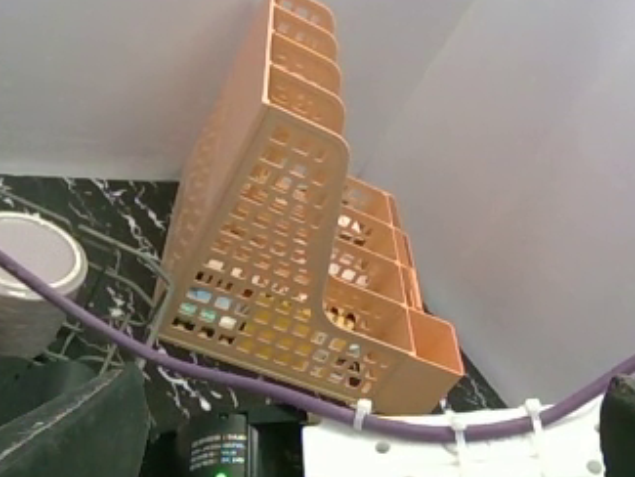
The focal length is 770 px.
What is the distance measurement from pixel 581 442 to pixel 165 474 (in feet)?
0.632

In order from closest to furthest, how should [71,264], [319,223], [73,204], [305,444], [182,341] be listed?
[305,444], [71,264], [319,223], [182,341], [73,204]

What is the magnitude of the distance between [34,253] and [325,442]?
0.375 metres

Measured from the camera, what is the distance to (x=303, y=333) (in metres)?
0.765

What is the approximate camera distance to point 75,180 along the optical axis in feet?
2.941

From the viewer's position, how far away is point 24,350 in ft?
2.095

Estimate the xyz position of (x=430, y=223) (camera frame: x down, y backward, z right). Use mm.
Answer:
(-20, -1118, 167)

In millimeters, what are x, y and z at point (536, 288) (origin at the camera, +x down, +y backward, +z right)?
(65, -975, 285)

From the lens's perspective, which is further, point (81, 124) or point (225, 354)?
point (81, 124)

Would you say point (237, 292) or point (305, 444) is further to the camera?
point (237, 292)

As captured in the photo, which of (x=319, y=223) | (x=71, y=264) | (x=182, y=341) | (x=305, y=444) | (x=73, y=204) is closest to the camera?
(x=305, y=444)

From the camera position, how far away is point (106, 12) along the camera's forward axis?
2.685 feet

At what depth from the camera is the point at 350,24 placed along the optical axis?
3.297ft

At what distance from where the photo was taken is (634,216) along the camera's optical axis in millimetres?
876

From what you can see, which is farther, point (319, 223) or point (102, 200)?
point (102, 200)

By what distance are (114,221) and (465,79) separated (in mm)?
522

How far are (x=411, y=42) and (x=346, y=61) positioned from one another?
106 millimetres

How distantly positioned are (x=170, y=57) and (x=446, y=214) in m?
0.437

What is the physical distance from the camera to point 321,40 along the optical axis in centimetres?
84.6

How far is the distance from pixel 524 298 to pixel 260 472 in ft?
2.368

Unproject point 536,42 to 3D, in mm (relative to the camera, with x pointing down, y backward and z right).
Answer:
(-254, -990, 284)

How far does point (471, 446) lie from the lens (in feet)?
1.118

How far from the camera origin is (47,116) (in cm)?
85.8
